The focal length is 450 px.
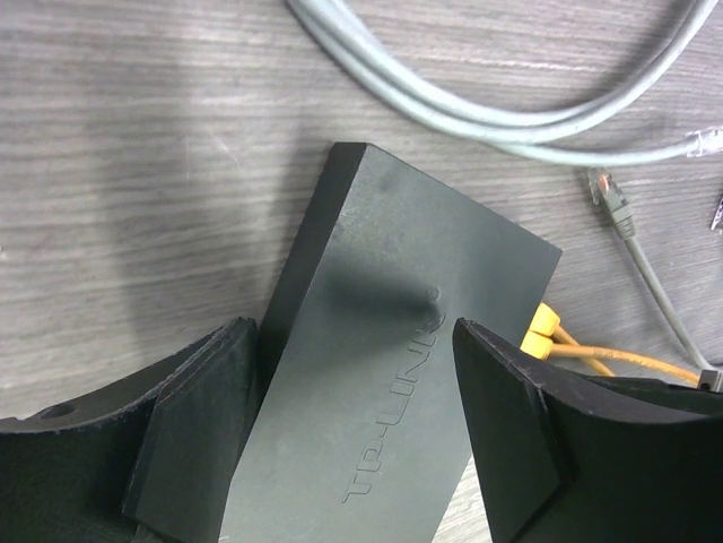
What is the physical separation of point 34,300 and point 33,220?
23mm

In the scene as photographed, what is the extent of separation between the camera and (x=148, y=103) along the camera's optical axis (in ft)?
0.402

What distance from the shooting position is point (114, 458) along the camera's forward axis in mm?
65

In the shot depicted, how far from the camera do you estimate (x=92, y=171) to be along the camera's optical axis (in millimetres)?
121

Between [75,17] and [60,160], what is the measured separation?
36mm

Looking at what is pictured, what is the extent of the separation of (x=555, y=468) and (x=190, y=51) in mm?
135

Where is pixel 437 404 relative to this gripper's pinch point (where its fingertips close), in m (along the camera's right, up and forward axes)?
(0.031, -0.029, 0.013)

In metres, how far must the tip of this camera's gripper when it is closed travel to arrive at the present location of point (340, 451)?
0.042

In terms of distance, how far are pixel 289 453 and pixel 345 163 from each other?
0.305 feet

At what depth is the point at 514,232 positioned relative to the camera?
15.9cm

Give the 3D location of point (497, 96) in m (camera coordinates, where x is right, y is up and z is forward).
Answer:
(0.053, 0.070, 0.175)

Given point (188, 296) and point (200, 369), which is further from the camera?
point (188, 296)

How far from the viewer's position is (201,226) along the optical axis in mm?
137

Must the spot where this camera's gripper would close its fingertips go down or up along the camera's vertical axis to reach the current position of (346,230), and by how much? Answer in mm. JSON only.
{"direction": "up", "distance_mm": 31}

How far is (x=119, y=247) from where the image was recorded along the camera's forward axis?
0.129 m

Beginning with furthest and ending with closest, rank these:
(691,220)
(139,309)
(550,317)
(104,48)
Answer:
1. (691,220)
2. (550,317)
3. (139,309)
4. (104,48)

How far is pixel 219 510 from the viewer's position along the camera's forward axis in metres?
0.113

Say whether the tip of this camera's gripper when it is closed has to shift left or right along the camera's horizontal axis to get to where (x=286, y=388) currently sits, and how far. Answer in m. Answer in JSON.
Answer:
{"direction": "left", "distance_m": 0.020}

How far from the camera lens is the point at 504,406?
0.098 meters

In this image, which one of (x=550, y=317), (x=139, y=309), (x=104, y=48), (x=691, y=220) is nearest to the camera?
(x=104, y=48)

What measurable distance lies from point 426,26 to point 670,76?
0.146m

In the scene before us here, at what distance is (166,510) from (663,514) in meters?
0.080

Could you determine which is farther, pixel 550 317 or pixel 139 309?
pixel 550 317

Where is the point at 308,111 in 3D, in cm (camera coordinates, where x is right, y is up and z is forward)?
(-1.7, 5.2, 14.3)

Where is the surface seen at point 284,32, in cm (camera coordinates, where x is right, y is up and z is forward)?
(-2.4, 7.3, 13.4)

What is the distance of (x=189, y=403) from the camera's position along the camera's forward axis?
0.093 meters

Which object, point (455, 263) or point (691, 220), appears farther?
point (691, 220)
